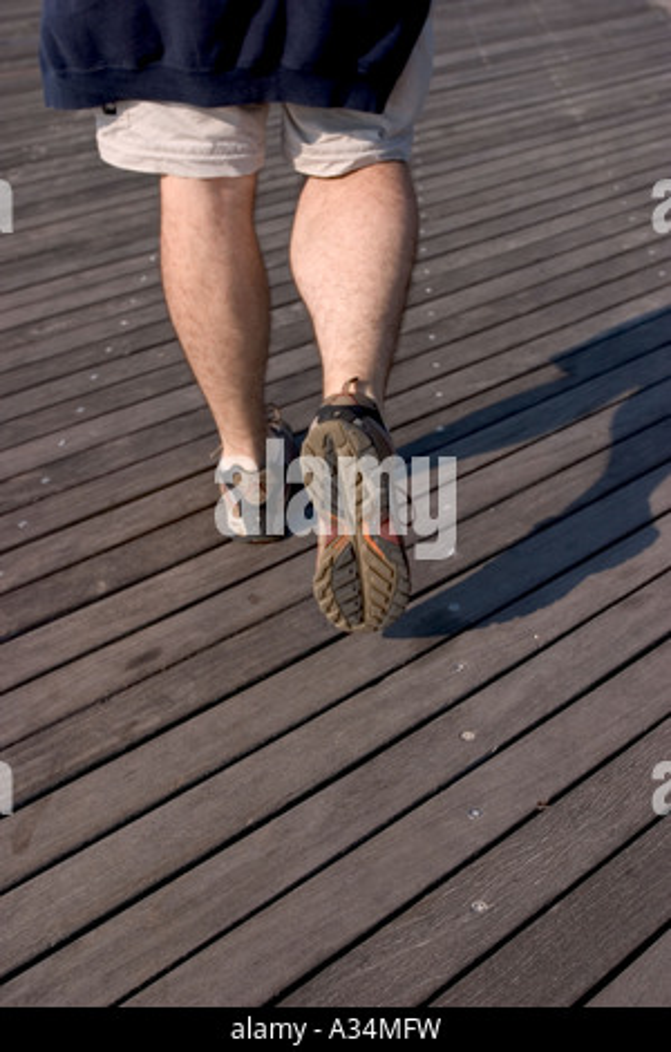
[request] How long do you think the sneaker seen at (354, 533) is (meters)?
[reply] 0.30 m
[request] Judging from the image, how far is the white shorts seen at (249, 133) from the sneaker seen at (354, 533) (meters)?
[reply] 0.55 m
